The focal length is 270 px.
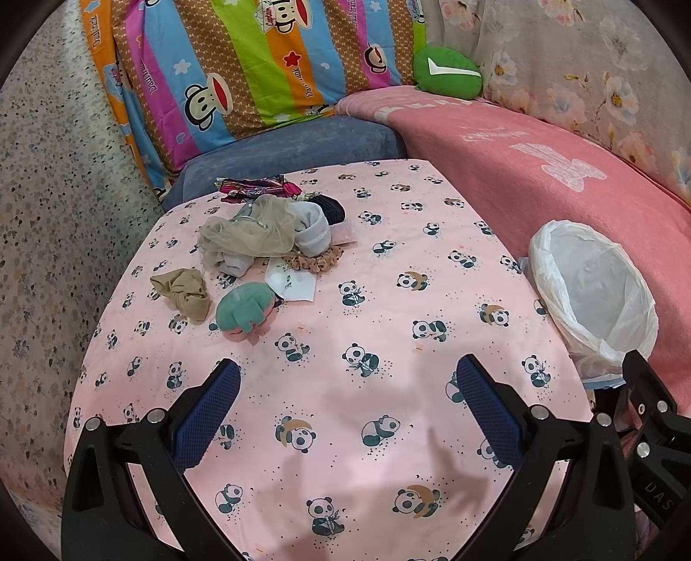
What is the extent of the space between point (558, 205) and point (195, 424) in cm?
57.2

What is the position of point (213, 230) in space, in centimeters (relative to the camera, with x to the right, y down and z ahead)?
(-16.1, -6.0, 29.1)

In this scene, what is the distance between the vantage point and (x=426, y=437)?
0.184 meters

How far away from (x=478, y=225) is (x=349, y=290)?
22.6 centimetres

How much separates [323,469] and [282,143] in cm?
89.9

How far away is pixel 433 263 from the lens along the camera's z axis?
1.040 feet

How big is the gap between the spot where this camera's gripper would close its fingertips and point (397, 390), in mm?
117

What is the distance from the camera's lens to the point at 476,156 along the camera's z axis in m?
0.514

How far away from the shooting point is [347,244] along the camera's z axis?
362 millimetres

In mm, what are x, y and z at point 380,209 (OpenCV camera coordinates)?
(55, -113, 412)

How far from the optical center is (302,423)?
0.205 m

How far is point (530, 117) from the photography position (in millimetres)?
734

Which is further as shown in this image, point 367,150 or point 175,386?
point 367,150

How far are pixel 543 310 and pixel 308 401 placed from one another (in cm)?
27.2

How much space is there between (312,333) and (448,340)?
13.9 centimetres

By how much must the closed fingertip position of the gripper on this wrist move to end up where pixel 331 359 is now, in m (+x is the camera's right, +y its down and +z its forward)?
(-0.015, 0.041, 0.117)

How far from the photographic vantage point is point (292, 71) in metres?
0.788

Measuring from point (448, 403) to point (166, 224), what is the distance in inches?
25.27

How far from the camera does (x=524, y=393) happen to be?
0.622 feet

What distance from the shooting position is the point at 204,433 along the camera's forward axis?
7.1 cm

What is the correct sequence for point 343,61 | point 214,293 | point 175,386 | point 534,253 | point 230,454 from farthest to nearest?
point 343,61, point 214,293, point 534,253, point 175,386, point 230,454

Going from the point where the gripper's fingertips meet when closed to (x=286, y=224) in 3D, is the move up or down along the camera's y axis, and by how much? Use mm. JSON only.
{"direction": "up", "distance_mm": 98}

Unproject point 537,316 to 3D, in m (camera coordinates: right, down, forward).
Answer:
(0.215, 0.040, 0.242)

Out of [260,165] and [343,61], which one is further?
[343,61]

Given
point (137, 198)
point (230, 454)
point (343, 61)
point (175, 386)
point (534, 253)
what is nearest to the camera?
point (230, 454)

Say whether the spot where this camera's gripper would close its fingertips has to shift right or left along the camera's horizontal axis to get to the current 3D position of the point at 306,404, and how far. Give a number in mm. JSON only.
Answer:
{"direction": "left", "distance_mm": 35}

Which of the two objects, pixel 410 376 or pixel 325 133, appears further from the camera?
pixel 325 133
